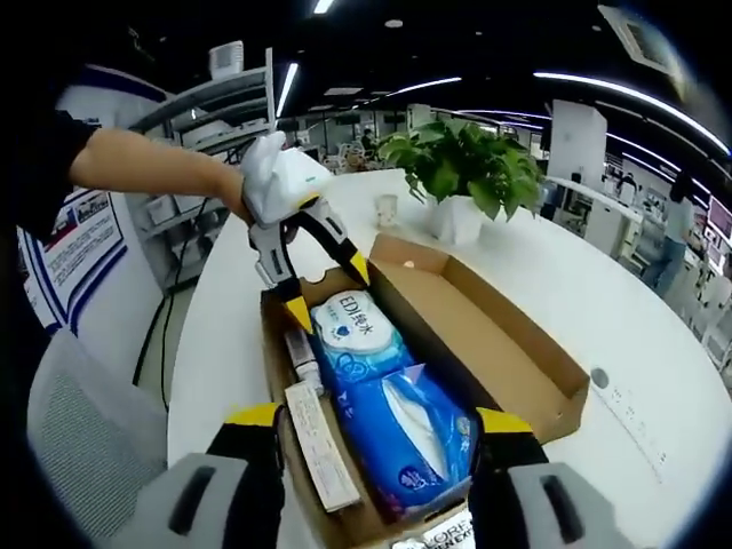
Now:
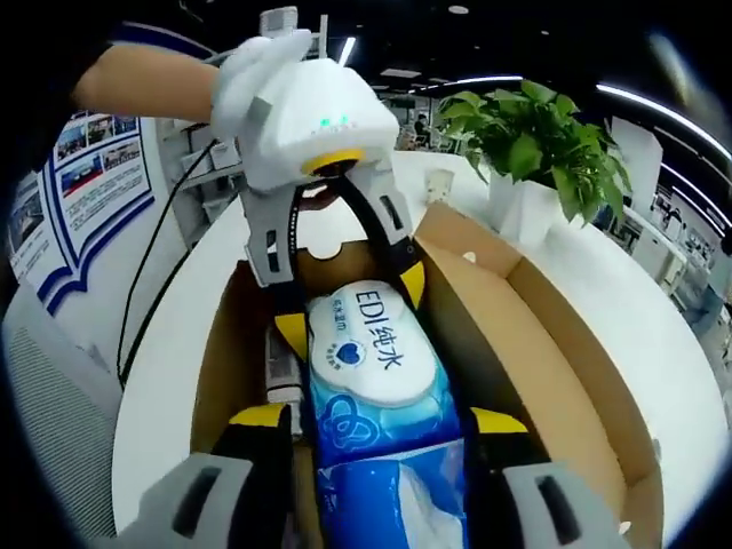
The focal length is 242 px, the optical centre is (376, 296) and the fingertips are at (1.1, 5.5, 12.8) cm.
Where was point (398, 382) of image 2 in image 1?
[373, 339]
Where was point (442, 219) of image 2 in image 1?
[385, 244]
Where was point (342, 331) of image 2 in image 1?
[336, 321]
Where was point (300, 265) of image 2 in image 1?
[301, 286]
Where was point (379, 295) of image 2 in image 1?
[353, 298]
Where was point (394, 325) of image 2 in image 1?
[365, 312]
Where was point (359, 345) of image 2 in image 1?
[348, 326]
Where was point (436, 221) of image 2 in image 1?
[381, 246]
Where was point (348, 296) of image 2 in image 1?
[335, 302]
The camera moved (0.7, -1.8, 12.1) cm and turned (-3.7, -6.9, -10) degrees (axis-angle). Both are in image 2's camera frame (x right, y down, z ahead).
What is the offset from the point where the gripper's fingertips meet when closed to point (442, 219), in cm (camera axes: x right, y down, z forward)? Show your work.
In image 1: (385, 244)
Lens distortion: too large to triangulate
Estimated depth ≈ 20.2 cm
Right of the camera ≈ 5.8 cm
Down from the camera ≈ -6.9 cm
Offset = (right, down, depth) - fingertips = (5.8, -6.9, 20.2) - (1.1, 5.5, 12.8) = (4.7, -12.4, 7.4) cm
Between the fingers? no
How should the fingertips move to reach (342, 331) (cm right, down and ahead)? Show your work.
In image 1: (336, 321)
Lens distortion: small
With the camera's turn undone = (336, 321) rotated by (3.7, 6.9, 10) degrees = (363, 300)
Shift in y = 300 - 331 = -31 px
Pixels from centre = 300 - 296 = 4 px
Depth = (focal length * move down - pixels from centre * move ahead) / shift = (242 * (-1.8) - 4 * 12.1) / (-31) = (-435.6 - 48.4) / (-31) = -484 / (-31) = 15.6 cm
Right of the camera = (x - centre x) * depth / focal length = (342 - 376) * 15.6 / 242 = -2.2 cm
Down from the camera = (y - centre y) * depth / focal length = (331 - 296) * 15.6 / 242 = 2.3 cm
Offset = (right, down, depth) - fingertips = (-2.2, 2.3, 15.6) - (1.1, 5.5, 12.8) = (-3.3, -3.2, 2.8) cm
Between the fingers? no
